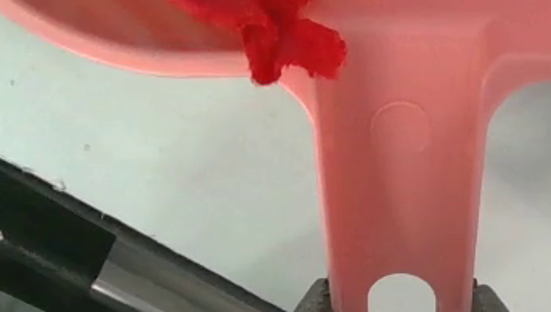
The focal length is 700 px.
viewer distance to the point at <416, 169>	0.113 meters
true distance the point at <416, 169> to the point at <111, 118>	0.097 meters
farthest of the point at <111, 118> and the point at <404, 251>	the point at <111, 118>
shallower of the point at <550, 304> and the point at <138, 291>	the point at <550, 304>
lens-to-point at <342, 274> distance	0.122 meters
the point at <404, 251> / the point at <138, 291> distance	0.141 meters
